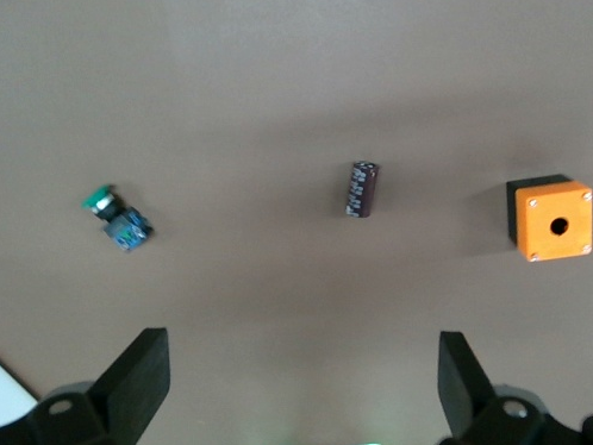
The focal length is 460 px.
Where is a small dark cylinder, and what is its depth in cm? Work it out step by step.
Position in the image: (361, 187)
Edges: (356, 216), (366, 162)
Size in pixels = sqrt((366 - 356)^2 + (216 - 162)^2) = 55 px
Real size ≈ 6.4 cm
Distance = focal length * real size / size in pixels = 460 * 6.4 / 55 = 53.5 cm
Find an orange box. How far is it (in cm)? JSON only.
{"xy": [553, 218], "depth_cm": 50.5}
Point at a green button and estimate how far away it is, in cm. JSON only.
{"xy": [117, 218], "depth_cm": 53.5}
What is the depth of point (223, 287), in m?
0.592
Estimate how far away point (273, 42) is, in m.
0.508
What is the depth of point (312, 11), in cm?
50.0
